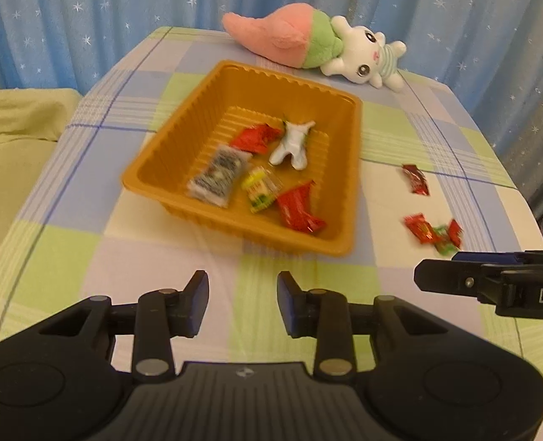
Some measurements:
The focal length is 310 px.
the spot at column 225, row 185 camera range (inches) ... 13.0
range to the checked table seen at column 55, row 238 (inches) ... 10.8
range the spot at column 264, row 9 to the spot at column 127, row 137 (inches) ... 22.8
